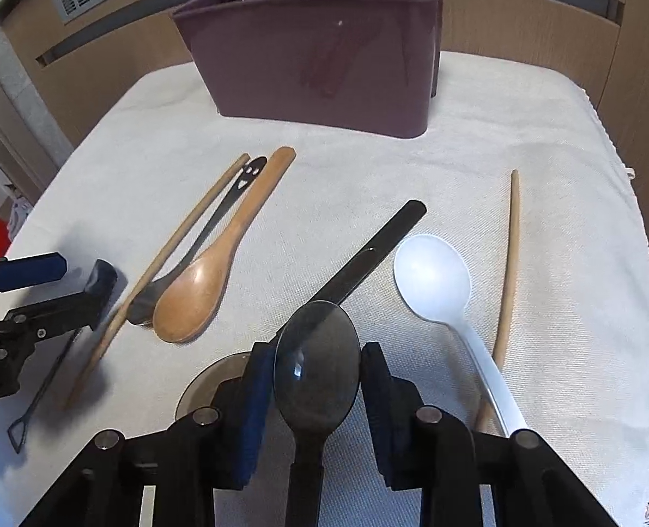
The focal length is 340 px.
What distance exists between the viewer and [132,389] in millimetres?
144

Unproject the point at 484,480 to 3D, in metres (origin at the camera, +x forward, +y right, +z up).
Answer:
(0.064, 0.040, -0.054)

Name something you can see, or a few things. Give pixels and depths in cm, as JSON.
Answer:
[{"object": "wooden chopstick", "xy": [165, 253], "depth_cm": 18.6}, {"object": "maroon utensil holder", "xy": [324, 64], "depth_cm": 18.1}, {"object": "wooden spoon", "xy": [204, 288], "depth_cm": 16.1}, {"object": "smoky translucent spoon", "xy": [317, 364], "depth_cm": 11.9}, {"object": "white plastic spoon", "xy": [433, 277], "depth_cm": 15.5}, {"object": "dark smiley-handled spoon", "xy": [231, 200], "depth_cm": 20.2}]

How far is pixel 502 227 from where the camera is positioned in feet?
0.535

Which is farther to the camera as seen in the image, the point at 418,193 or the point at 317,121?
the point at 317,121

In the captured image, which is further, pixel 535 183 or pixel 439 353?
pixel 535 183

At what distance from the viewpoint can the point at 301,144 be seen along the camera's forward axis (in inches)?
8.75

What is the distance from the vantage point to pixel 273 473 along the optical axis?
0.387 feet

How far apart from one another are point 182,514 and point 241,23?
0.769ft

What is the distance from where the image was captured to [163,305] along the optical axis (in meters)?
0.156

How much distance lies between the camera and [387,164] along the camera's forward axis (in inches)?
7.88

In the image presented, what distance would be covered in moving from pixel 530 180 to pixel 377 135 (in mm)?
107

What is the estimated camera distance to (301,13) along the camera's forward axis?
0.151 meters

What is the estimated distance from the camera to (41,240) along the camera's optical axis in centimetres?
22.3

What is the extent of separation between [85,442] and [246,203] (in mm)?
169

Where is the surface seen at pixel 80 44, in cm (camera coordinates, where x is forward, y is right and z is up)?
(34.8, -39.4, 35.9)

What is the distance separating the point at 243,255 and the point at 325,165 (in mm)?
78

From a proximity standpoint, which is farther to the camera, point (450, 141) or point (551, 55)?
point (551, 55)
